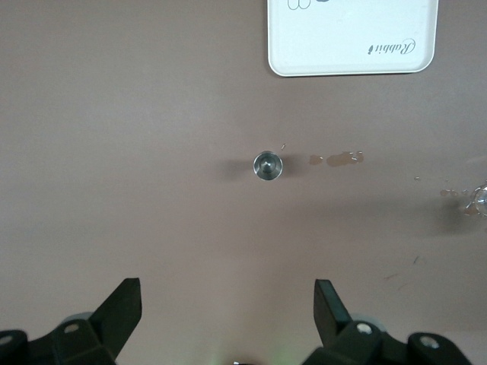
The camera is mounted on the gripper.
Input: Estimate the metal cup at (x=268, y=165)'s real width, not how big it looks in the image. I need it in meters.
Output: Just about 0.051 m.
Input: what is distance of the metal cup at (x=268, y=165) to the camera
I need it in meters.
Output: Around 0.499 m.
